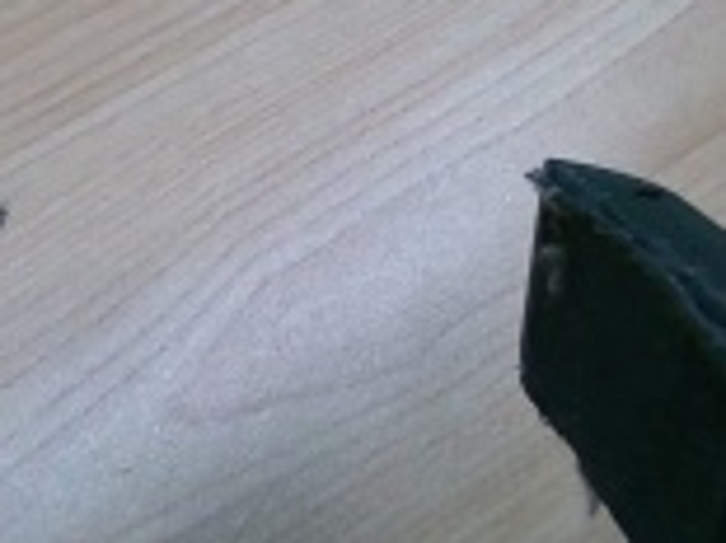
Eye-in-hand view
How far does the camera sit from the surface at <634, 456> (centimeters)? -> 9.0
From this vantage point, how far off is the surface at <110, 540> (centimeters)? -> 13.0
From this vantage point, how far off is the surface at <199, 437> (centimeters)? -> 13.8
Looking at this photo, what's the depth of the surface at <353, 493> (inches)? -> 5.4
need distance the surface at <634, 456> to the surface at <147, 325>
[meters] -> 0.078
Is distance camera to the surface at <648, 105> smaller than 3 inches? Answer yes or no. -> no
